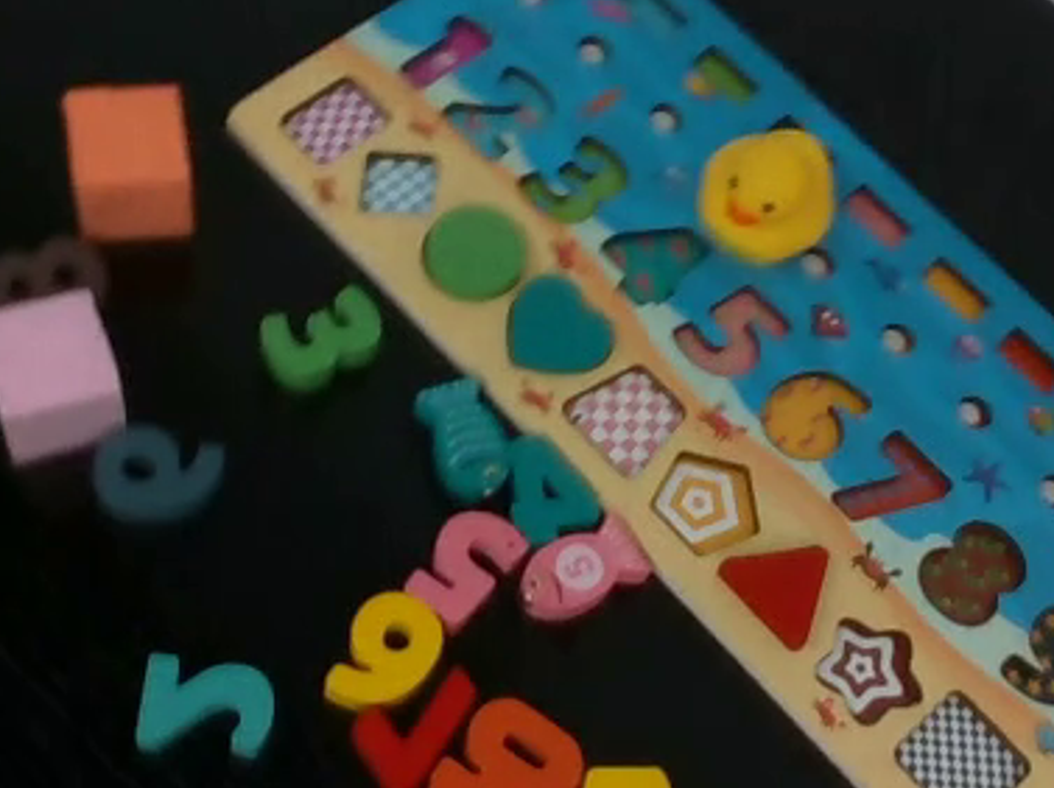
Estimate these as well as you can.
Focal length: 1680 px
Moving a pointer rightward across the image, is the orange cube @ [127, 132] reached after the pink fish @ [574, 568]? no
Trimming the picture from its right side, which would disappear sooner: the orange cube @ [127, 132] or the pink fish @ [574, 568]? the pink fish
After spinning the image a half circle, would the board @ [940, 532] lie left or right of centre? left
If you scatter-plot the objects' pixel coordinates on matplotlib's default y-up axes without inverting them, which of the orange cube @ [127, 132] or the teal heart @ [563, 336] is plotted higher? the teal heart
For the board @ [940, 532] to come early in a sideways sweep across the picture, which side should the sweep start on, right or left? right
